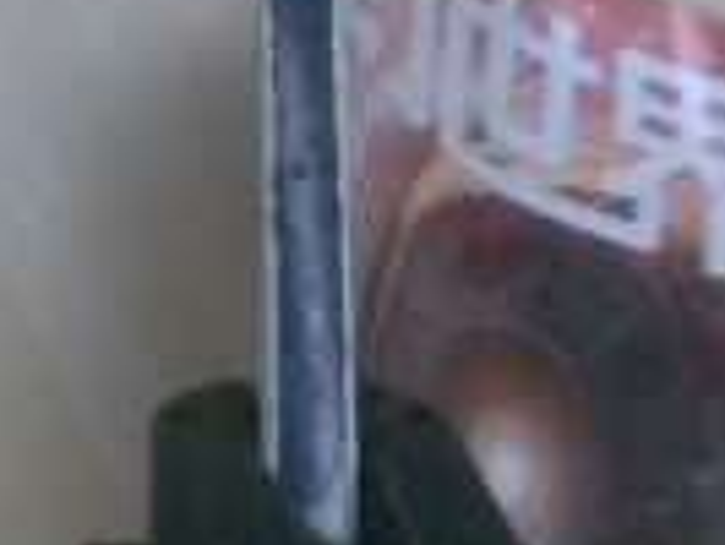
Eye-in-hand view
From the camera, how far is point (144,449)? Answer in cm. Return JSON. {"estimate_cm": 20.7}
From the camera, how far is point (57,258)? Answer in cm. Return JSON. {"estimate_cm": 21.3}
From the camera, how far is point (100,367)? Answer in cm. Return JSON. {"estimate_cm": 20.9}
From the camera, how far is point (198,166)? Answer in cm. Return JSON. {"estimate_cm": 22.6}
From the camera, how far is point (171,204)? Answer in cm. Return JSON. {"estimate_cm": 22.2}
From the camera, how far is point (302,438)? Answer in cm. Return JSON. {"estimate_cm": 9.0}
